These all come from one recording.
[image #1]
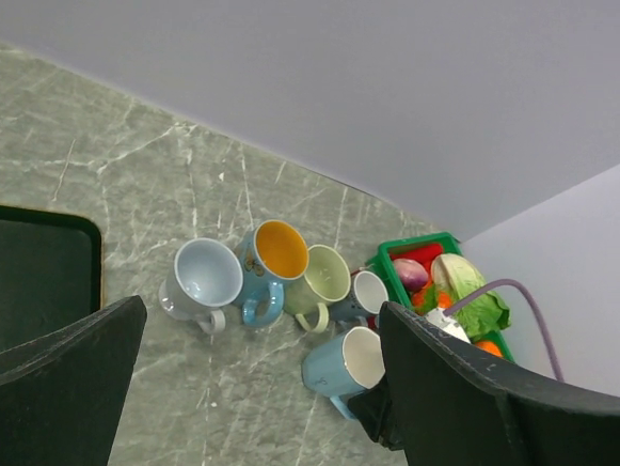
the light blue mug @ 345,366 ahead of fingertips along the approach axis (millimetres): 144
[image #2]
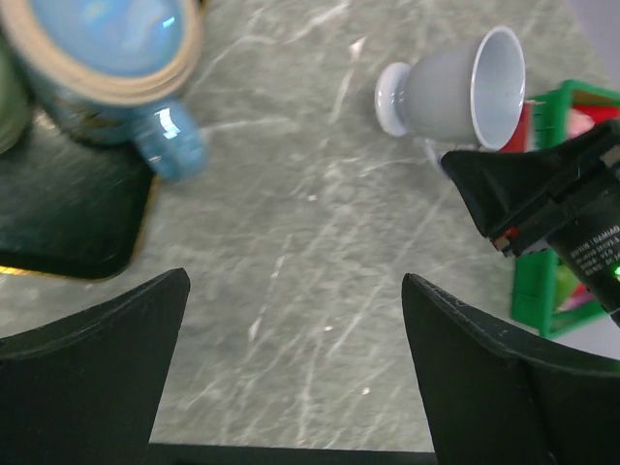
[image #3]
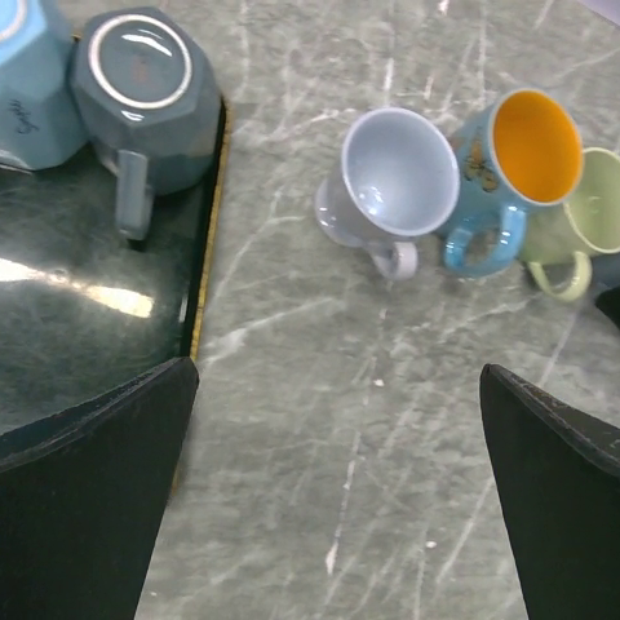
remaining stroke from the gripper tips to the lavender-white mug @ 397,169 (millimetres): 231
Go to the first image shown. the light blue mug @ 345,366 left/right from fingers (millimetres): right: 89
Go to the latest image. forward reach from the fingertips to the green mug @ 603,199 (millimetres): 280
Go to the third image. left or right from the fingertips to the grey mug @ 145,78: left
